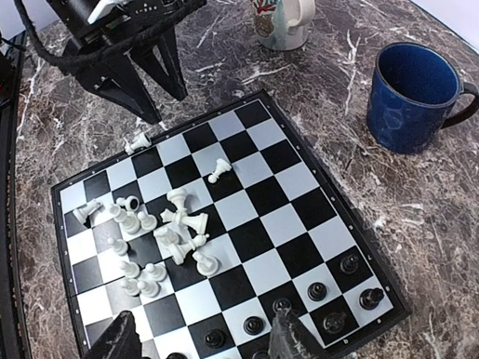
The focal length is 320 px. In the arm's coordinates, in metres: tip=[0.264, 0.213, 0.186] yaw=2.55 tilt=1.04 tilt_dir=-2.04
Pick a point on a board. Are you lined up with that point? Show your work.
Board: pixel (282, 229)
Where the gripper would land if it went straight down: (246, 339)
Offset right in the image ~ 0.035 m
Offset up in the image ~ 0.092 m
Image right, in the arm's axes = (cos(yaw), sin(yaw)) = (cos(2.55), sin(2.55)) = (-0.830, 0.558)
Image up, in the arm's axes = (-sin(yaw), cos(yaw)) = (-0.558, -0.830)
Move = offset right * image right + offset up * image up = 0.035 * (-0.830, 0.558) + 0.092 * (-0.558, -0.830) = (-0.080, -0.057) m
Target = tip + move = (0.264, 0.213) + (-0.080, -0.057) = (0.184, 0.156) m
Distance to move = sqrt((-0.080)**2 + (-0.057)**2) = 0.098 m
Lined up (within 0.02 m)? 0.098 >= 0.02, so no
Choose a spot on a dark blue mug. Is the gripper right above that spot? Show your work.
Dark blue mug: pixel (419, 86)
Where the gripper would land if it went straight down: (246, 339)
Offset right in the image ~ 0.209 m
Offset up in the image ~ 0.218 m
Image right, in the arm's axes = (cos(yaw), sin(yaw)) = (cos(2.55), sin(2.55)) = (-0.830, 0.558)
Image up, in the arm's axes = (-sin(yaw), cos(yaw)) = (-0.558, -0.830)
Move = offset right * image right + offset up * image up = 0.209 * (-0.830, 0.558) + 0.218 * (-0.558, -0.830) = (-0.295, -0.064) m
Target = tip + move = (0.264, 0.213) + (-0.295, -0.064) = (-0.031, 0.149) m
Distance to move = sqrt((-0.295)**2 + (-0.064)**2) = 0.302 m
Lined up (within 0.02 m)? 0.302 >= 0.02, so no
